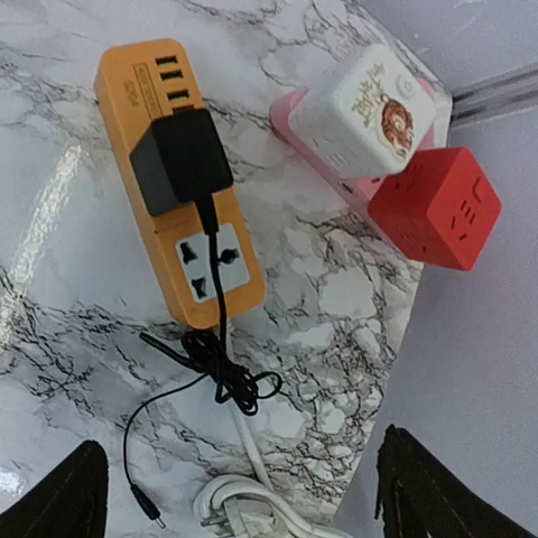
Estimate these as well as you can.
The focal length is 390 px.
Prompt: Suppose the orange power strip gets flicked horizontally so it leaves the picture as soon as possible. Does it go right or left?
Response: left

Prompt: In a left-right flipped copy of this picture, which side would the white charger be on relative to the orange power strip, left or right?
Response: left

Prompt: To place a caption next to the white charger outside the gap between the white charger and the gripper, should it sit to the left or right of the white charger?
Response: right

